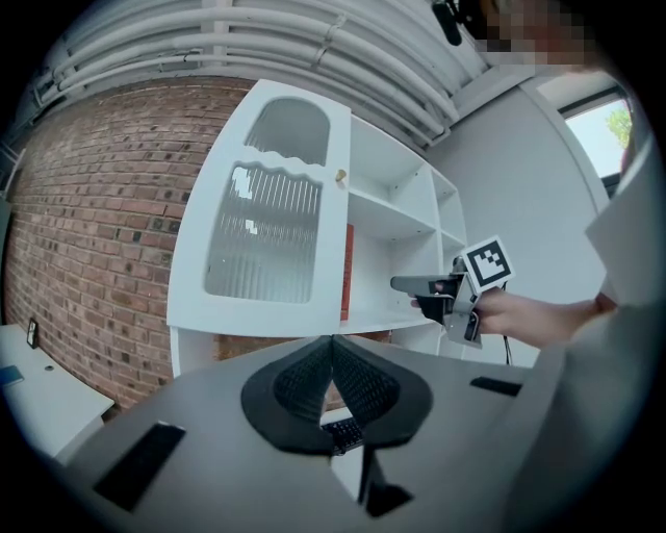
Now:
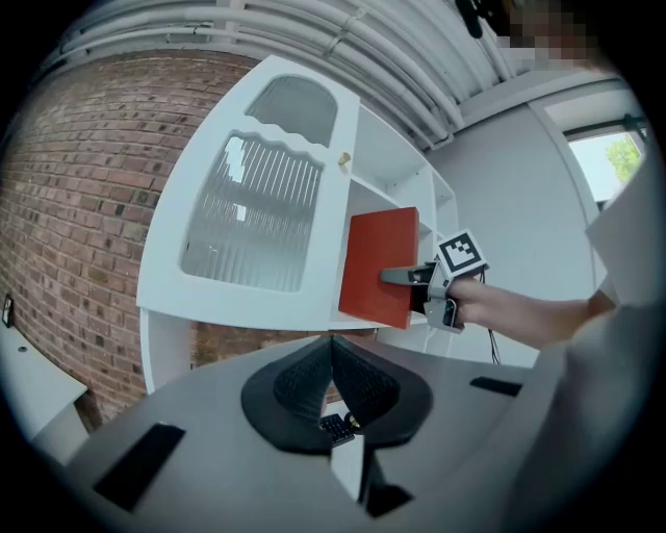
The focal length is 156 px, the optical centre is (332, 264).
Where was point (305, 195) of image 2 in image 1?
[308, 213]
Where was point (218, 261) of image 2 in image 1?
[236, 281]
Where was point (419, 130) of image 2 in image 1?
[415, 128]
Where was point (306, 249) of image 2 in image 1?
[313, 263]
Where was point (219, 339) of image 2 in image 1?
[239, 350]
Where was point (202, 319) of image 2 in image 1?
[223, 332]
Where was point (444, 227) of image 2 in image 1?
[450, 225]
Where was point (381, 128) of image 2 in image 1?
[375, 135]
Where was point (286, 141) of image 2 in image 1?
[285, 166]
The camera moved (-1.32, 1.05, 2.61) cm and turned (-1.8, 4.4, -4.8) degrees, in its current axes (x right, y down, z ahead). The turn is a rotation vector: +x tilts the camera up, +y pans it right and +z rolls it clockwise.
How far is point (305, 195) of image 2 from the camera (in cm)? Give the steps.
Same point in image 1: (308, 213)
Lens distortion: small
Without the rotation = (308, 213) rotated by (1.8, -4.4, 4.8) degrees = (300, 204)
Disparity in y = 204 − 195 = 9 px, too small to triangulate
Depth ≈ 25.9 cm
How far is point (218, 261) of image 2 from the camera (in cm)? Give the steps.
Same point in image 1: (236, 281)
Lens distortion: too large to triangulate
Depth ≈ 19.6 cm
